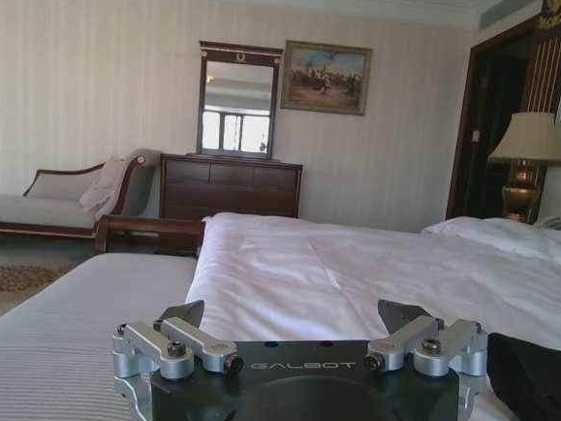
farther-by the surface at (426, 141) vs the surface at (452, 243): 2.26 m
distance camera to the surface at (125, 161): 2.79 m
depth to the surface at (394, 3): 3.55 m
